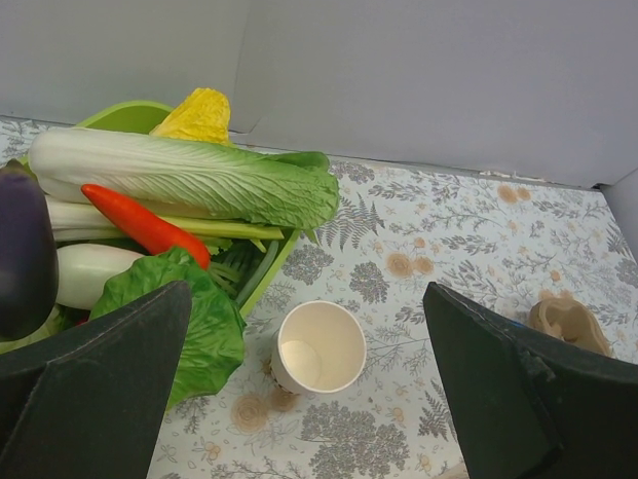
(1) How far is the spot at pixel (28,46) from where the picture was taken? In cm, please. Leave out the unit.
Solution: 45.1
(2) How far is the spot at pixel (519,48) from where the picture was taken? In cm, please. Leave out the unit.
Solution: 53.0
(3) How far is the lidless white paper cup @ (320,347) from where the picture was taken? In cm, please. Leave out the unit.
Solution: 47.0
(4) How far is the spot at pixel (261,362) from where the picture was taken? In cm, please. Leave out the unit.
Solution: 46.4
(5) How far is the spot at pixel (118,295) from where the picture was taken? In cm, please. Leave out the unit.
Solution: 30.1
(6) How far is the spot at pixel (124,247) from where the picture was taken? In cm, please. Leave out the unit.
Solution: 39.3
